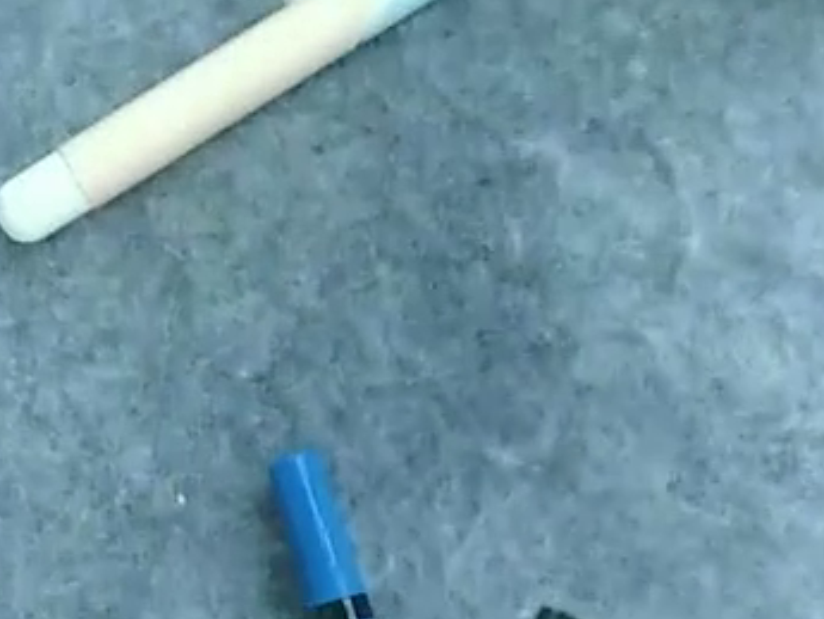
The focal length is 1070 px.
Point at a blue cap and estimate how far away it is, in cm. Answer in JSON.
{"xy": [318, 529], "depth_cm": 17.4}
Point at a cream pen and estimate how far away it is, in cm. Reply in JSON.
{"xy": [309, 39], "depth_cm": 18.9}
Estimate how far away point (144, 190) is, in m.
0.195
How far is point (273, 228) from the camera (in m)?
0.193
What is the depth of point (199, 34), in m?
0.201
